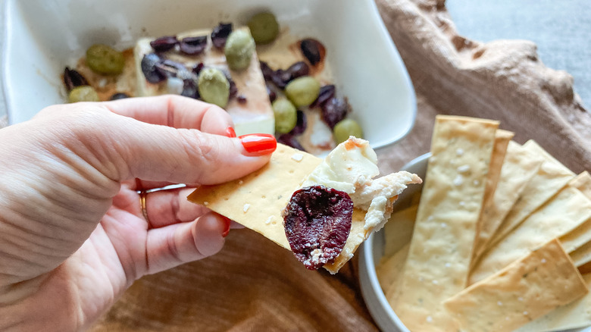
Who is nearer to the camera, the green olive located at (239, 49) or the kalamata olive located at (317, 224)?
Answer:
The kalamata olive.
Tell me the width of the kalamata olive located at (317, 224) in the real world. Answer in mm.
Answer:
Around 22 mm.
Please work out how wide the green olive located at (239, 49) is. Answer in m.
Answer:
Around 0.016 m.
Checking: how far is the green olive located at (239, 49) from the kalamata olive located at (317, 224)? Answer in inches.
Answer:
Around 6.0 in.
